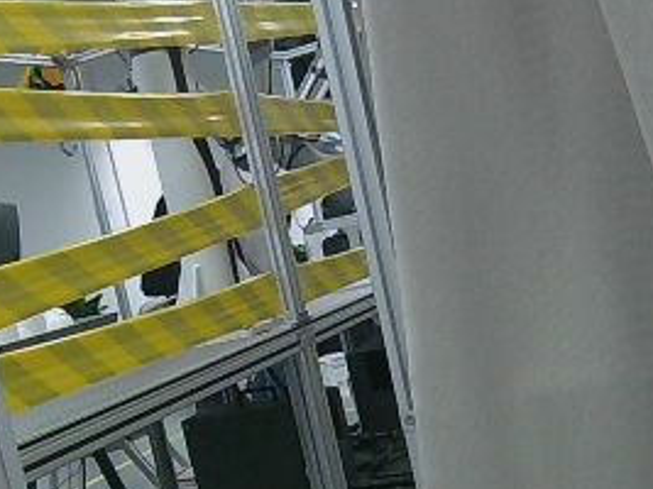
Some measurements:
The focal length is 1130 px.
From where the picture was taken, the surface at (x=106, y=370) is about 1690 mm away.
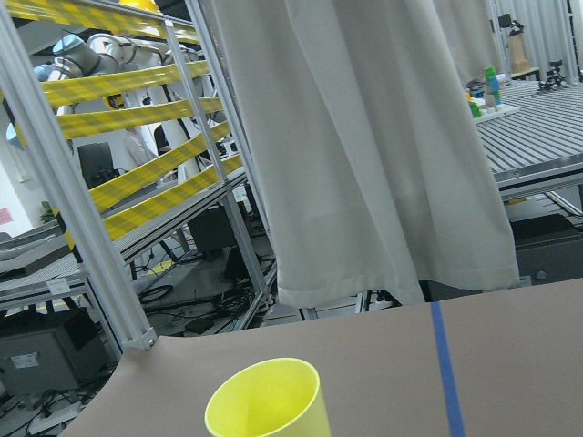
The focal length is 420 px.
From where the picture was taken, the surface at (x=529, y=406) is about 309 mm away.
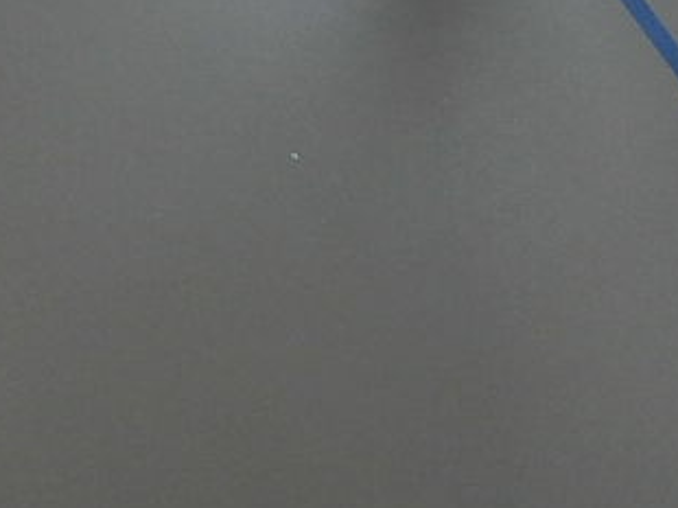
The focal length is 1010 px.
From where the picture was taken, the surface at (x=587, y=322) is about 391 mm away.
